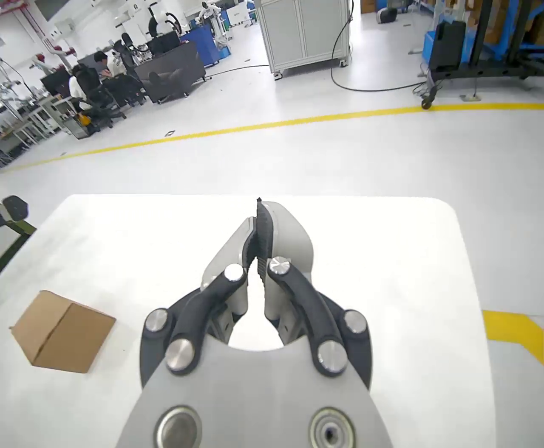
From this vantage point, how far off is the point at (x=109, y=94), in metres? Format: JSON
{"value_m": 2.02}
From this vantage point, how far off is the point at (x=258, y=149), in metres? Format: JSON
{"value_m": 1.58}
From this vantage point, how far off is the point at (x=366, y=74), in metres? Format: JSON
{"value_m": 2.03}
From this vantage point, how far off is the point at (x=406, y=93), in metres? Format: JSON
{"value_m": 1.61}
From this vantage point, how far off is the point at (x=306, y=219), in metres? Format: JSON
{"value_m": 0.32}
From this vantage point, how far off is the point at (x=148, y=287), in metres? Format: JSON
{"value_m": 0.33}
